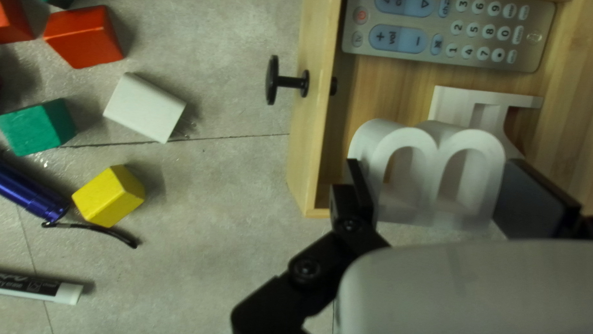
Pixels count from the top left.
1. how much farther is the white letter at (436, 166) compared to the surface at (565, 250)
Close to 7.2cm.
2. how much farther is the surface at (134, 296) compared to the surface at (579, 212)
Close to 23.0cm.
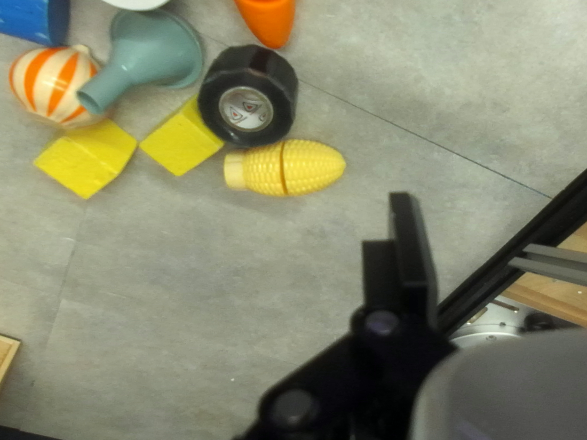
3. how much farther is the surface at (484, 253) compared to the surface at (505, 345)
Close to 36.8cm.
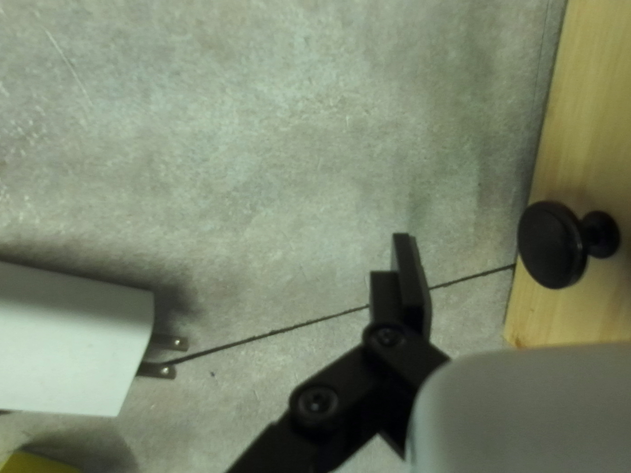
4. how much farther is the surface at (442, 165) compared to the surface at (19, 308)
Close to 4.6cm.
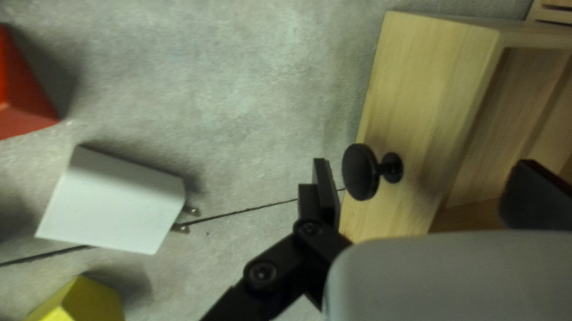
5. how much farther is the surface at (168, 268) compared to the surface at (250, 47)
Close to 4.7cm.
